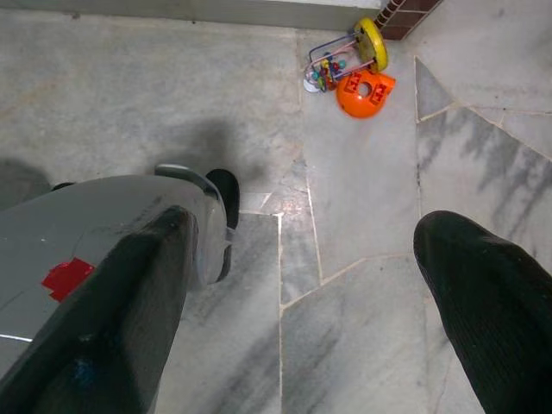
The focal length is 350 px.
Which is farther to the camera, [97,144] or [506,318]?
[97,144]

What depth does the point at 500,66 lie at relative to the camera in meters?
0.629

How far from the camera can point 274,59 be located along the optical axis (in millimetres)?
608

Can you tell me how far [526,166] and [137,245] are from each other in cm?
77.2

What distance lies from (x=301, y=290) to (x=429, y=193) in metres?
0.296

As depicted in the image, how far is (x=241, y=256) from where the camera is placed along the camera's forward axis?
2.078 feet

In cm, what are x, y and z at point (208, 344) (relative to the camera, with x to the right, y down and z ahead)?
(-12.0, 26.1, 64.2)

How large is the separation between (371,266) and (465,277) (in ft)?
1.953

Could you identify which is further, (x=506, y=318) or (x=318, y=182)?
(x=318, y=182)

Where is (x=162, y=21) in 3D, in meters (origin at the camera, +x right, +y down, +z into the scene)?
(-0.190, -0.310, 0.595)

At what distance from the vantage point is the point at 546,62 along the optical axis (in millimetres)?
631

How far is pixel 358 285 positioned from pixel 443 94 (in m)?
0.382

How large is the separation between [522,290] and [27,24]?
77.0 centimetres

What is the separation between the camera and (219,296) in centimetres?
63.6

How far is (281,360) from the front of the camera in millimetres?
652

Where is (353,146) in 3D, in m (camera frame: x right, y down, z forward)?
(0.143, -0.102, 0.627)

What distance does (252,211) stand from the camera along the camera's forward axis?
629 millimetres

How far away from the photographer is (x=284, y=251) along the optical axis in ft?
2.086

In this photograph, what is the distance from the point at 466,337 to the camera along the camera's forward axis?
3.04 inches

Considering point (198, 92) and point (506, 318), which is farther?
point (198, 92)

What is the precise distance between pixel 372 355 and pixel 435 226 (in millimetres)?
652
